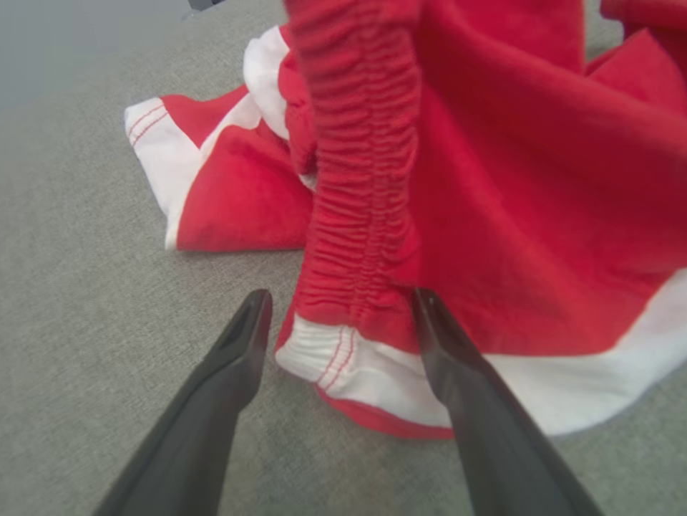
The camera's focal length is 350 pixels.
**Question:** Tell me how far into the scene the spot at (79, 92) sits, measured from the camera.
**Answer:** The spot at (79, 92) sits 22.7 cm from the camera.

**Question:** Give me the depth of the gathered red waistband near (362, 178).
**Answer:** The range from the camera to the gathered red waistband near (362, 178) is 8.7 cm.

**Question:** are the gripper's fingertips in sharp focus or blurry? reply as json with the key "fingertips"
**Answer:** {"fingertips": "blurry"}

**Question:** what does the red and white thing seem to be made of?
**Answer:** soft fabric

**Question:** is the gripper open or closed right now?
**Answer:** it's open, with a clear gap between the two fingers.

